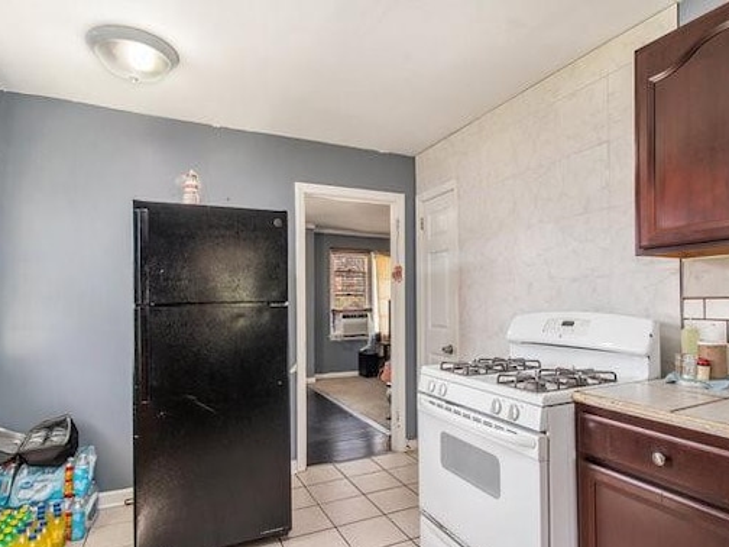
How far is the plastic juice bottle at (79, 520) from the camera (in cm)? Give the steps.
Edges: (79, 499), (79, 540)
Actual size ≈ 21.4 cm
Size in the image = 540 - 499 = 41 px
Focal length ≈ 460 px
Depth = focal length · actual size / size in the image = 460 · 21.4 / 41 = 240.1 cm
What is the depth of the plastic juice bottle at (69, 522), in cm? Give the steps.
Edges: (68, 498), (67, 540)
Actual size ≈ 21.8 cm
Size in the image = √((68 - 67)² + (540 - 498)²) = 42 px
Depth = focal length · actual size / size in the image = 460 · 21.8 / 42 = 238.8 cm
